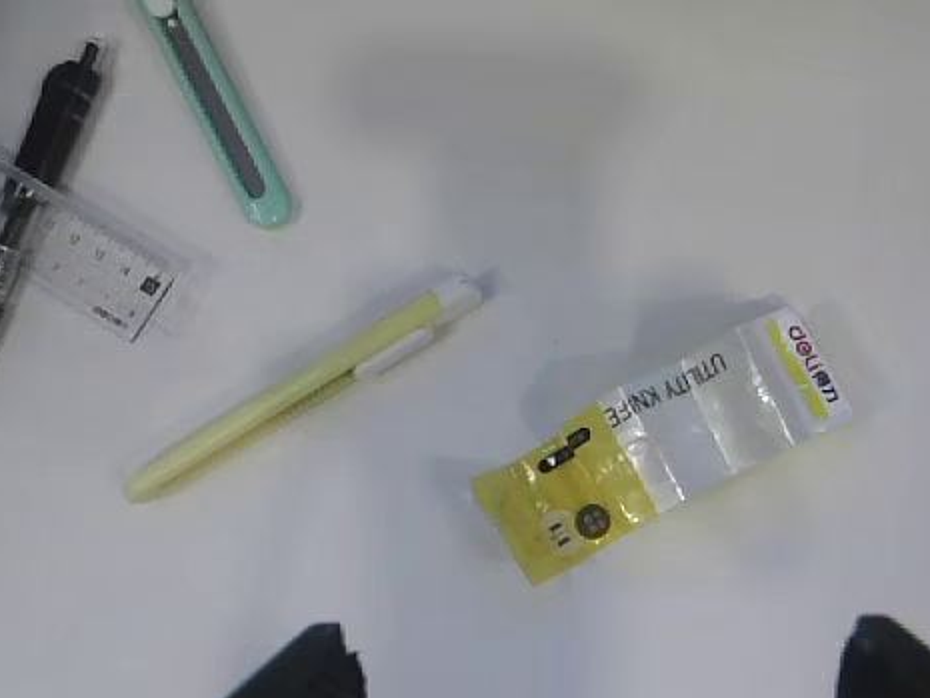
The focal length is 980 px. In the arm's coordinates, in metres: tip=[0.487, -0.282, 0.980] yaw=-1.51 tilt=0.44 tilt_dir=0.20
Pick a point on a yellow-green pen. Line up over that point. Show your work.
Yellow-green pen: pixel (403, 331)
Going straight down, the gripper lands at: (617, 528)
Gap right in the picture ~ -0.068 m
Gap up in the picture ~ 0.063 m
Picture right, in the arm's axes = (cos(yaw), sin(yaw)) = (cos(-1.51), sin(-1.51)) = (0.061, -0.998)
Picture up, in the arm's axes = (-sin(yaw), cos(yaw)) = (0.998, 0.061)
Move = gap right * picture right + gap up * picture up = -0.068 * (0.061, -0.998) + 0.063 * (0.998, 0.061) = (0.059, 0.072) m
New position = tip + move = (0.487, -0.282) + (0.059, 0.072) = (0.546, -0.210) m
Distance to move = sqrt(0.059**2 + 0.072**2) = 0.093 m
Lined up before moving (within 0.02 m)? 0.093 >= 0.02, so no
